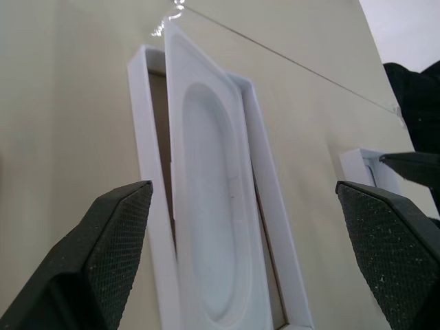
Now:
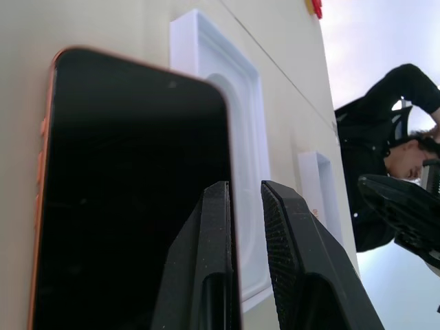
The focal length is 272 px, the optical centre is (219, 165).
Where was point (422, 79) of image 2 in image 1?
out of view
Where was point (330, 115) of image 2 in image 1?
[388, 98]
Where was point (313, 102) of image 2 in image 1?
[356, 89]
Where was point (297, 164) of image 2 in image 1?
[338, 167]
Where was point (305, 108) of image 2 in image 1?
[344, 99]
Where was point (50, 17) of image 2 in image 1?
out of view
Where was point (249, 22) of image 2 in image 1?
[246, 24]
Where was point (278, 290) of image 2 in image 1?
on the gripper
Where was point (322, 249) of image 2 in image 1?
on the gripper
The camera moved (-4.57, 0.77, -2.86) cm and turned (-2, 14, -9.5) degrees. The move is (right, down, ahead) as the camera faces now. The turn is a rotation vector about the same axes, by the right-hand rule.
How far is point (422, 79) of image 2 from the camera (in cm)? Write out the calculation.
In image 1: out of view, so can't triangulate
Depth ≈ 86.0 cm
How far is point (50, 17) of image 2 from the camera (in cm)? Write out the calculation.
In image 1: out of view, so can't triangulate
Depth ≈ 10.1 cm
